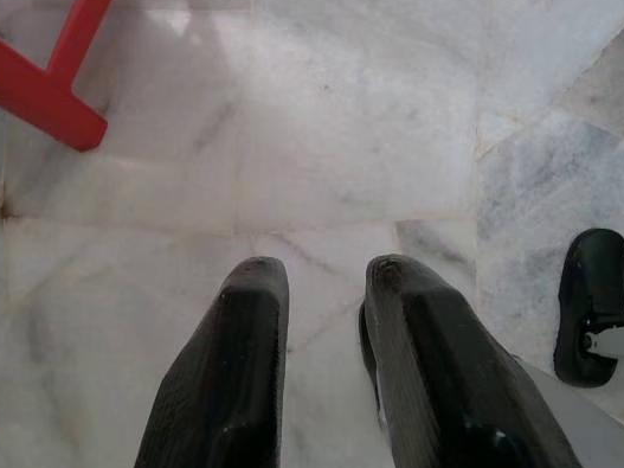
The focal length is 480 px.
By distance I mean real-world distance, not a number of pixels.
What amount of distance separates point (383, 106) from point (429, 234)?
184 mm

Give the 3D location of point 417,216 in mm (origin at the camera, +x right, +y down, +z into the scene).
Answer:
(141, -23, 651)

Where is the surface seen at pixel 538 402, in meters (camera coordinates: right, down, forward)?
(0.029, 0.022, 0.063)

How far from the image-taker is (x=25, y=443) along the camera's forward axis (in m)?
0.70

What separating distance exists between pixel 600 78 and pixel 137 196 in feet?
2.12

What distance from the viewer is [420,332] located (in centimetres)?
7.0

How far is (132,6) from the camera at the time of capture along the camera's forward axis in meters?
0.70

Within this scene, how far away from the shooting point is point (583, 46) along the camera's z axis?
0.65 m

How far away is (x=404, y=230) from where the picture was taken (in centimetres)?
65.2

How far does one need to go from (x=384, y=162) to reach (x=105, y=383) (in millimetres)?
510

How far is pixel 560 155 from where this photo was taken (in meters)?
0.64

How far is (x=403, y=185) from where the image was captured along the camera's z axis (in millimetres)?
655

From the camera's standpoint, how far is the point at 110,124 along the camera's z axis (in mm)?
697

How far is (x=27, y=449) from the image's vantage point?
27.73 inches

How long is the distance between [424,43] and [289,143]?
0.23 m

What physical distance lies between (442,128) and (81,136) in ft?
1.64

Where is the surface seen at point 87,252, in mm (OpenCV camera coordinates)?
(-328, 28, 694)

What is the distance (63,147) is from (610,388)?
0.83 m
